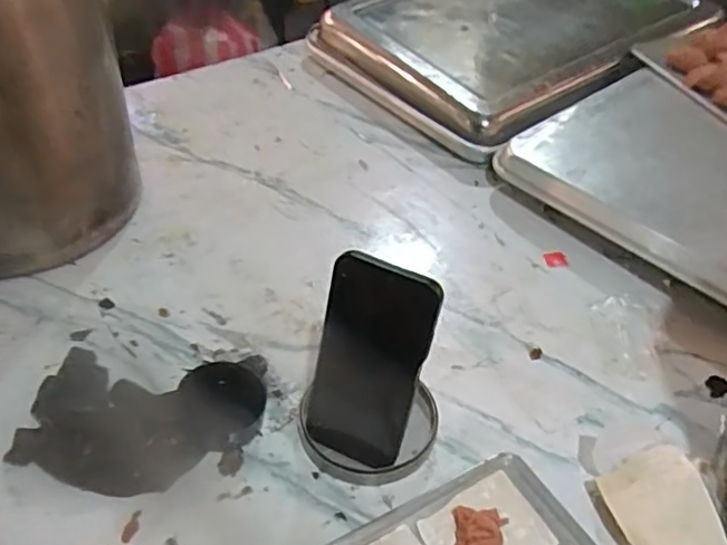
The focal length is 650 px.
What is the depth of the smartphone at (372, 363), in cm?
50.4
